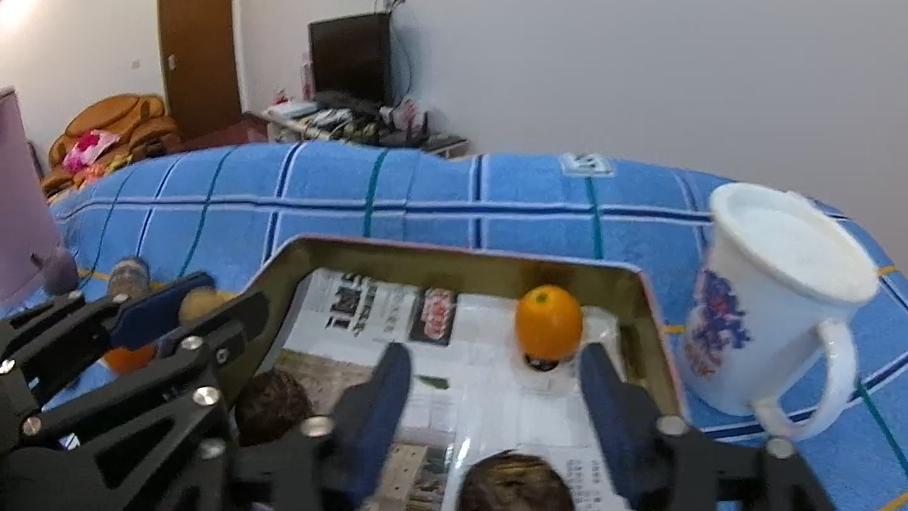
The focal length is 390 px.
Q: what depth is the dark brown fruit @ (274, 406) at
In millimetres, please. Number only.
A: 132
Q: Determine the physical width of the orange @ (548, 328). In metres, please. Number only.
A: 0.032
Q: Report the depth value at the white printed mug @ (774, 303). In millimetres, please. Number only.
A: 122
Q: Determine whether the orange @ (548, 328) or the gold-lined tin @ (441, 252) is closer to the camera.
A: orange
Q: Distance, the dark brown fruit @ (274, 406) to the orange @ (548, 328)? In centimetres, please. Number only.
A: 12.6
